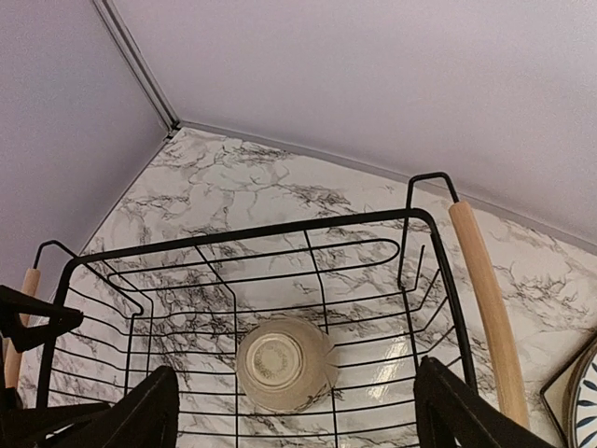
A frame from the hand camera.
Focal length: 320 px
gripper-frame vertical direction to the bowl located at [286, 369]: down
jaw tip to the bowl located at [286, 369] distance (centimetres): 21.9
